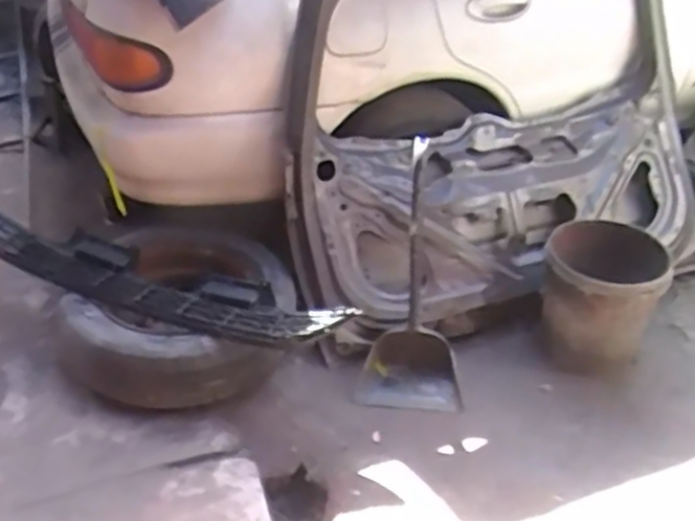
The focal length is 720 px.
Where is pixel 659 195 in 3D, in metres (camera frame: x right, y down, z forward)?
(0.927, -0.194, 2.144)

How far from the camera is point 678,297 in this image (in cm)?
202.6

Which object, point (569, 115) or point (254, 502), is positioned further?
point (569, 115)

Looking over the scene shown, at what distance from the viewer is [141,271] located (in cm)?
193.4

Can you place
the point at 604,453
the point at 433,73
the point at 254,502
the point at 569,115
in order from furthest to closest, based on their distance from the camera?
1. the point at 569,115
2. the point at 433,73
3. the point at 604,453
4. the point at 254,502

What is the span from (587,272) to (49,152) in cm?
197.4

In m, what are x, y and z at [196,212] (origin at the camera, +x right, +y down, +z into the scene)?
(-0.436, -0.137, 2.076)

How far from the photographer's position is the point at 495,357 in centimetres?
191.3

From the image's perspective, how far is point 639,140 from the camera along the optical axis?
82.36 inches

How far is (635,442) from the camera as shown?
1.691m

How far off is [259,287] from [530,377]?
2.378ft

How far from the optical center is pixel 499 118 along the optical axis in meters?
2.050

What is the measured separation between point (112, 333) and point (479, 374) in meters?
0.917

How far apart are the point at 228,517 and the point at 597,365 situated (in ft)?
3.371

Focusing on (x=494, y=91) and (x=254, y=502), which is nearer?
(x=254, y=502)

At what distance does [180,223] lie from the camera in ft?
6.874

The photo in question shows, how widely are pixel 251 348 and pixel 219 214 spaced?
0.555 meters

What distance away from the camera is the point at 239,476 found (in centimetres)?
157.3

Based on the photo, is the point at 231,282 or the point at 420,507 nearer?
the point at 420,507

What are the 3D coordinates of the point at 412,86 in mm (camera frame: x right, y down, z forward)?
(178, -475, 1966)

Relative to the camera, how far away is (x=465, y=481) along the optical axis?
63.25 inches

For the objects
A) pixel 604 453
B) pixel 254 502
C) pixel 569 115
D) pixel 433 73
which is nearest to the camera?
pixel 254 502

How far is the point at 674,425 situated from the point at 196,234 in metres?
1.336
